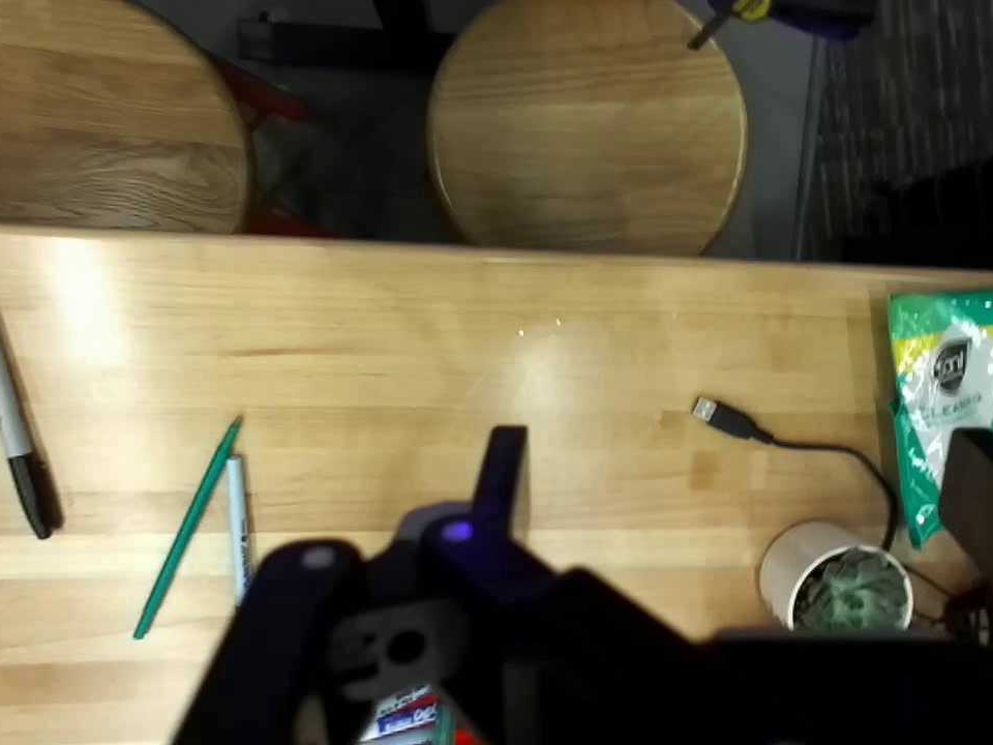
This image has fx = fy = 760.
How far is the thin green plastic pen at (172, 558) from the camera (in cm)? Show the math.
Real span ≈ 14.7 cm
Edges: (136, 638), (238, 417)
Span in the image = √((238 − 136)² + (638 − 417)²) = 243 px
Distance = focal length × real span / span in the image = 760 × 14.7 / 243 = 46.0 cm
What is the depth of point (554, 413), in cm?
48.0
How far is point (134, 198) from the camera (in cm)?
75.6
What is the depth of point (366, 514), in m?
0.47
